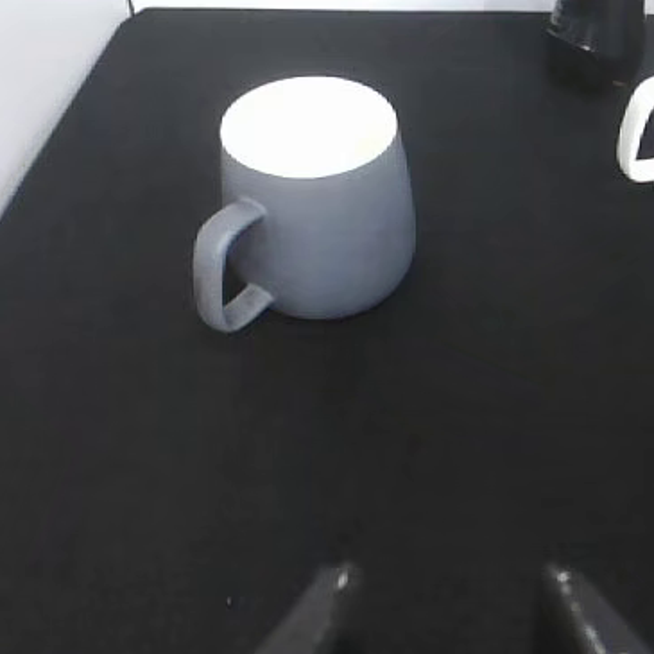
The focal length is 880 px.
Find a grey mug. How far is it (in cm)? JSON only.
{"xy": [310, 199], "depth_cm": 36.9}
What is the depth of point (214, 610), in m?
0.31
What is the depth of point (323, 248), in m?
0.39
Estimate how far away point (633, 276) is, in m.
0.43
